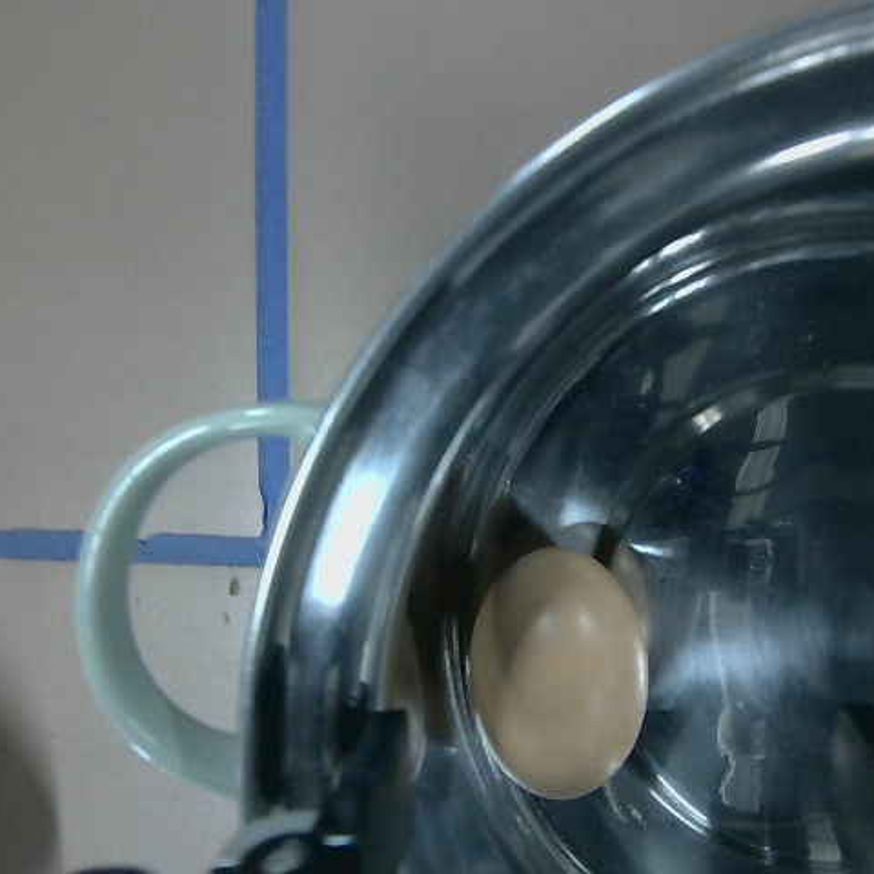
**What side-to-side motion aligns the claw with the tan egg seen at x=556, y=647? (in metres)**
0.012 to the left

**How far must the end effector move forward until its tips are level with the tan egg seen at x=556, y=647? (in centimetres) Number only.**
2.8

